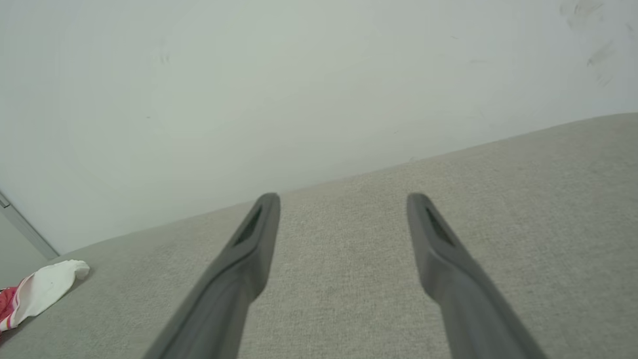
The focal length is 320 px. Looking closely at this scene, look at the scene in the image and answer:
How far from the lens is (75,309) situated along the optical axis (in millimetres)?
411

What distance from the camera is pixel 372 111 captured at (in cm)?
61.6

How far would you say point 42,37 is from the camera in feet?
2.149

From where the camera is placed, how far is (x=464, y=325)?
0.065 m

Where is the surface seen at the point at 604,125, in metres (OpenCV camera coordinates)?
(0.359, -0.068, 0.372)

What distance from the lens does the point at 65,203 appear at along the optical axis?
0.866 metres

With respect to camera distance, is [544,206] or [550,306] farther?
[544,206]

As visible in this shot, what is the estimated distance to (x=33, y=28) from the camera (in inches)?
25.60

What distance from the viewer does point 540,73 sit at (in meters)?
0.533

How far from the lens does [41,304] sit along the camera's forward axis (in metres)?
0.457

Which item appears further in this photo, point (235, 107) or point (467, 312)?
point (235, 107)

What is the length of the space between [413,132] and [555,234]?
400 mm

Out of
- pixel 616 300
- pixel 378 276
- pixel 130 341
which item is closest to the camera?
pixel 616 300

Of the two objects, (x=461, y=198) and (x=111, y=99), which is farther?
(x=111, y=99)

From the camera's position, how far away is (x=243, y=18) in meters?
0.576

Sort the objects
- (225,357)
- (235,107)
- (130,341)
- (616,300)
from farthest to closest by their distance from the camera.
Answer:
(235,107) → (130,341) → (616,300) → (225,357)

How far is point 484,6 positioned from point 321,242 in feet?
1.536

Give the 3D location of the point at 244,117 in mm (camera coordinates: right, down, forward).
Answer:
(-152, -126, 665)

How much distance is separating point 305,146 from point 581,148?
467 mm

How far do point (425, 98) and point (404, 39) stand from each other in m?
0.113

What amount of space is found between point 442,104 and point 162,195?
66.9 cm

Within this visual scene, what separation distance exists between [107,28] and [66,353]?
56.9 cm

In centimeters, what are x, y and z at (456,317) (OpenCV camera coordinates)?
(3.1, 3.1, 6.9)
